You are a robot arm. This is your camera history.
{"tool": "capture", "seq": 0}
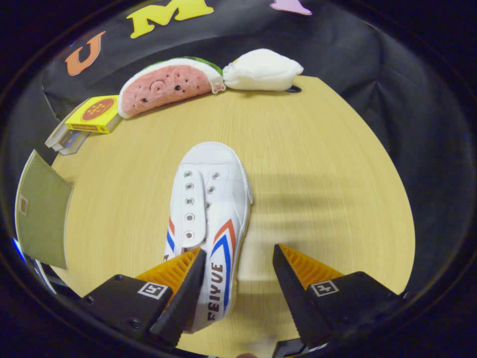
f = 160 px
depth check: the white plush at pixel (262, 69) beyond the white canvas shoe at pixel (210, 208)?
Yes.
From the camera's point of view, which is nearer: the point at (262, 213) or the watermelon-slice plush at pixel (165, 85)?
The point at (262, 213).
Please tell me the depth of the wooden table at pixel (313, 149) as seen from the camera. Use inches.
About 9 inches.
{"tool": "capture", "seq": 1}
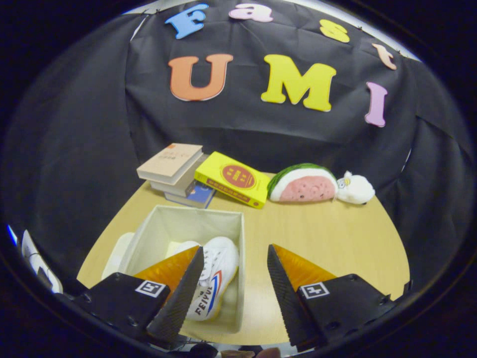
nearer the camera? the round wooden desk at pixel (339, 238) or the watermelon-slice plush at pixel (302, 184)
The round wooden desk.
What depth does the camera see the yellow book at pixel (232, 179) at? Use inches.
About 20 inches.
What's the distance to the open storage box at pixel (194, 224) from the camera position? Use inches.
About 11 inches.
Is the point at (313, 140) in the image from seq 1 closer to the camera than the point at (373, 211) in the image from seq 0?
No.
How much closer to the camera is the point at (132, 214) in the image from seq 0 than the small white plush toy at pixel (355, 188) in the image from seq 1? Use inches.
11 inches.
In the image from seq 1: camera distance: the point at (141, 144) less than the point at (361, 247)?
No.
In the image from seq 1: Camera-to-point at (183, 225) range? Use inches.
About 12 inches.
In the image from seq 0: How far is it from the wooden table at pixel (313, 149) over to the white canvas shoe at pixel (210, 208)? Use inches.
About 8 inches.
